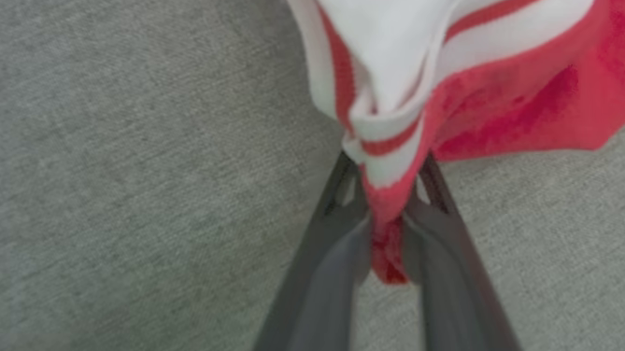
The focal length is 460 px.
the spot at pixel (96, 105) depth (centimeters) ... 12.1
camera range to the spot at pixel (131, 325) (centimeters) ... 12.8
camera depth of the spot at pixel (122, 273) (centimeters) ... 12.6
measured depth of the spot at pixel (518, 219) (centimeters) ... 13.7
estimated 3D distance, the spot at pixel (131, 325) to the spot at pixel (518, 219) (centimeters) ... 11.2
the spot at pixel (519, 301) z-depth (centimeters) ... 14.1
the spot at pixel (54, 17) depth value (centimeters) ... 11.8
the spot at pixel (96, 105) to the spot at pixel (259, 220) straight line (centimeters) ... 5.1
